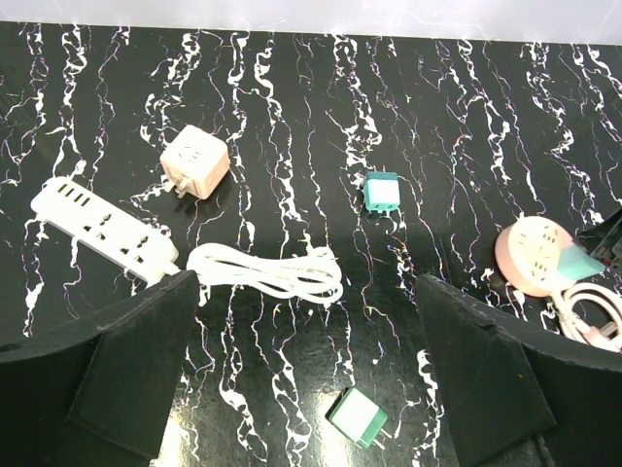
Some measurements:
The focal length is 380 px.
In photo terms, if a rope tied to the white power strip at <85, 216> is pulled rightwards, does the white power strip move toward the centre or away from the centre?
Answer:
toward the centre
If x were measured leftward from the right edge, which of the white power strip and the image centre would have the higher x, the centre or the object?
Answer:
the object
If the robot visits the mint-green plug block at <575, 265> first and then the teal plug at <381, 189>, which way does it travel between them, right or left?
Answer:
left
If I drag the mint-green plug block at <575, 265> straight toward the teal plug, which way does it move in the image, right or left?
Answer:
left
